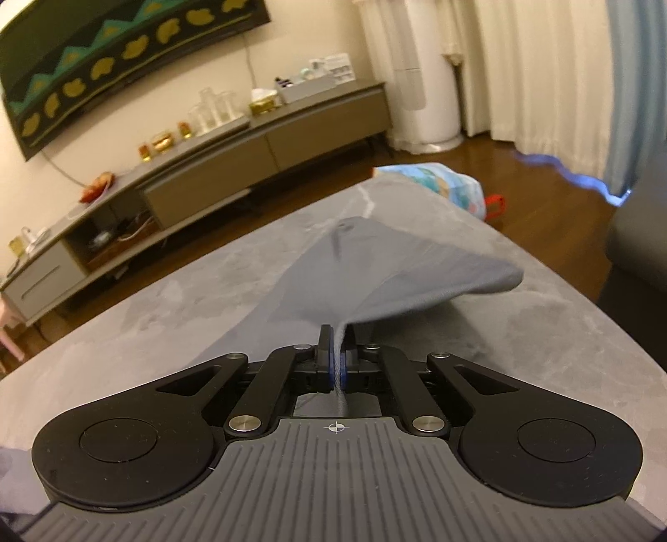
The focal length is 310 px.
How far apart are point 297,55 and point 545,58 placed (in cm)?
119.7

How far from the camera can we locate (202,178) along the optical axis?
46.43 inches

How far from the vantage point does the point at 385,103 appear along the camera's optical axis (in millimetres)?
1306

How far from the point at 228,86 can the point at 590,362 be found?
1672 millimetres

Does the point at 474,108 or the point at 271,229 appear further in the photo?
the point at 474,108

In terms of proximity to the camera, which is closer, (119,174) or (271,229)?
(271,229)

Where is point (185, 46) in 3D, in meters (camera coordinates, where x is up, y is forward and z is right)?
(1.013, 1.028, -0.716)

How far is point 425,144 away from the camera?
143.2 cm

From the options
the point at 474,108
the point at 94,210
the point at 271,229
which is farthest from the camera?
the point at 474,108

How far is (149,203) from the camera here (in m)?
1.131

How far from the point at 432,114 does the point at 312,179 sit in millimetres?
679

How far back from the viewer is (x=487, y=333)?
200mm

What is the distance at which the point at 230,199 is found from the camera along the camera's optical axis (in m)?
1.270

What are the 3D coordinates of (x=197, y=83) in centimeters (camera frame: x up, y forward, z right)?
(90.7, 122.4, -70.8)

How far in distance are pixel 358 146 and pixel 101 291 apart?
161.5cm

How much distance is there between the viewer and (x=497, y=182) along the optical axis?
3.717 feet

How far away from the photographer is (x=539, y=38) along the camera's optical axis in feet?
2.657
